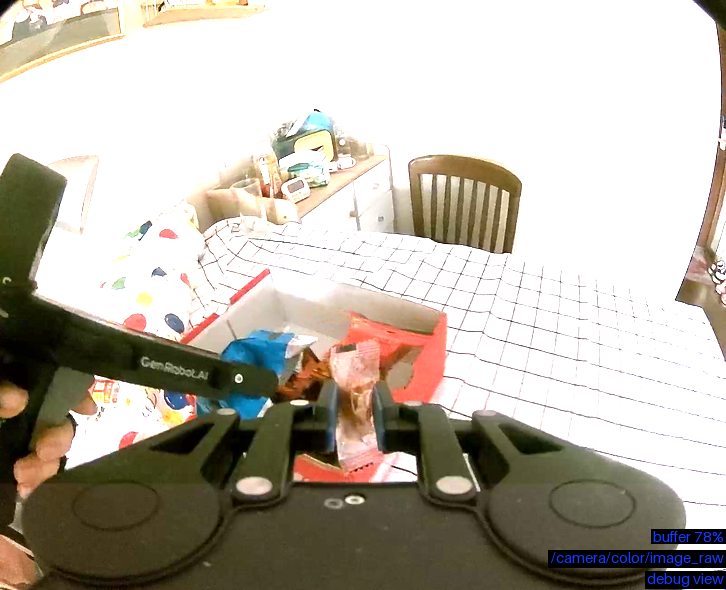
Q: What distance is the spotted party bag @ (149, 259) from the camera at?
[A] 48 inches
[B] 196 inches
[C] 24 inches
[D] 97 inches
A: C
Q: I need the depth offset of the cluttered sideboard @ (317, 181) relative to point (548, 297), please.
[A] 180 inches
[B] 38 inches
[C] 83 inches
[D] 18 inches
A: D
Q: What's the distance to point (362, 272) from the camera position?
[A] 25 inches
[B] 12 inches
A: A
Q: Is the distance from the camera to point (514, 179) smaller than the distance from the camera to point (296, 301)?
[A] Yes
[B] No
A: B
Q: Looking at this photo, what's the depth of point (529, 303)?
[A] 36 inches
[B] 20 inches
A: B
